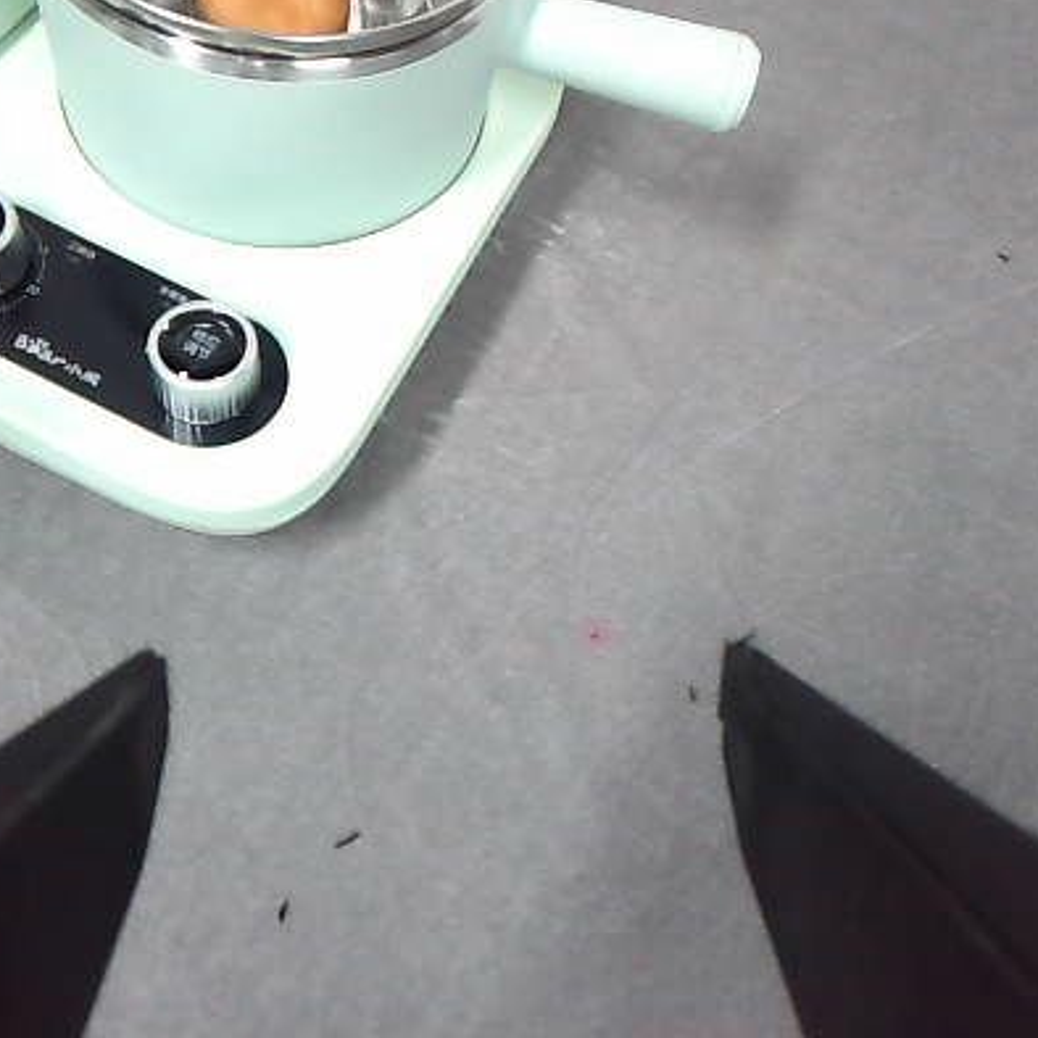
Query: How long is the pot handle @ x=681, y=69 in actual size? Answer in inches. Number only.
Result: 3.1
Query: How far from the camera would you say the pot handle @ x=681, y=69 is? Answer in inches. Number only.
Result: 15.0
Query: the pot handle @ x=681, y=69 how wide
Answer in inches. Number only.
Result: 1.1
